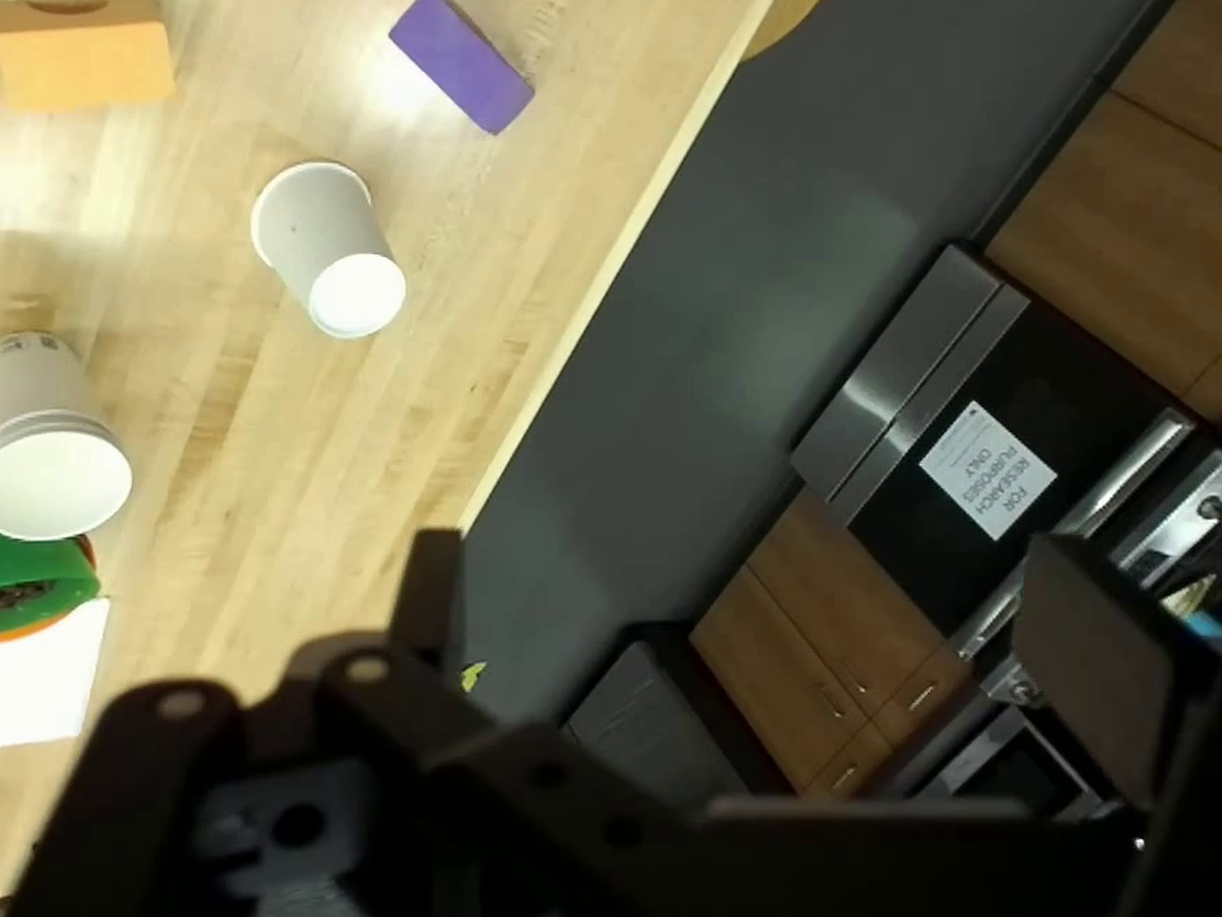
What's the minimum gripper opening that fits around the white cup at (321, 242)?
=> 6.6 cm.
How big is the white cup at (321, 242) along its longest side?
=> 11.5 cm.
